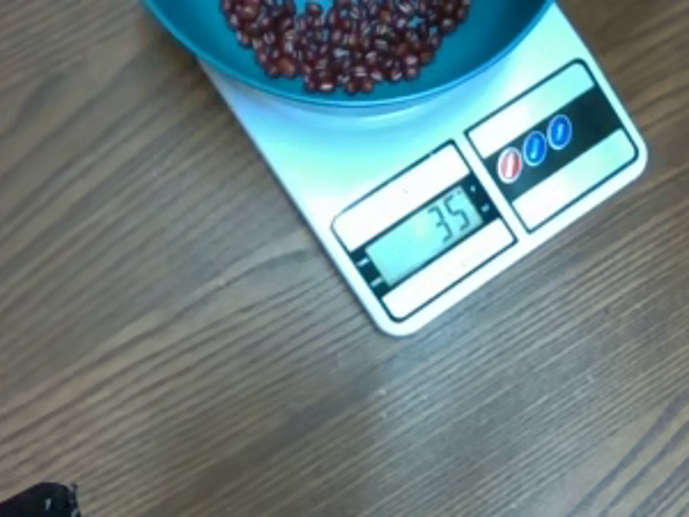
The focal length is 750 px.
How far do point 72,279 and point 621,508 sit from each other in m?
0.270

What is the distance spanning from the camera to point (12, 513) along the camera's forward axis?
8.8 cm

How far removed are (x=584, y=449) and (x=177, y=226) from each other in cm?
21.3

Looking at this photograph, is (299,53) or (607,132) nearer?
(299,53)

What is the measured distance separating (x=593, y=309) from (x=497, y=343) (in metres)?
0.050

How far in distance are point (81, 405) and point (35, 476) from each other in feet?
0.114

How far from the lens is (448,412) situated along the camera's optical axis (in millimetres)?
340

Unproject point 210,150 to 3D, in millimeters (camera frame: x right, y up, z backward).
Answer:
(-60, 49, -355)

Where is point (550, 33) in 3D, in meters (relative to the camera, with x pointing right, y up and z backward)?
(0.095, 0.104, -0.337)

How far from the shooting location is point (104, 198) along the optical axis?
1.159 feet

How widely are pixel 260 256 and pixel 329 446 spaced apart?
3.60 inches

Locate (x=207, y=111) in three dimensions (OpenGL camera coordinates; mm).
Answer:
(-62, 68, -358)

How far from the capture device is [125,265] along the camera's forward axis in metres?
0.349

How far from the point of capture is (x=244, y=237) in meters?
0.350

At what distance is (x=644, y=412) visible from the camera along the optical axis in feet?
1.109

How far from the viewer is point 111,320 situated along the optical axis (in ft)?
1.137

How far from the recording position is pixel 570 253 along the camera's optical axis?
1.140ft

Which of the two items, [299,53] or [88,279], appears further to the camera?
[88,279]

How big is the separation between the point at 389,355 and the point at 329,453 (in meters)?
0.051

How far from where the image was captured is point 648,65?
0.358m
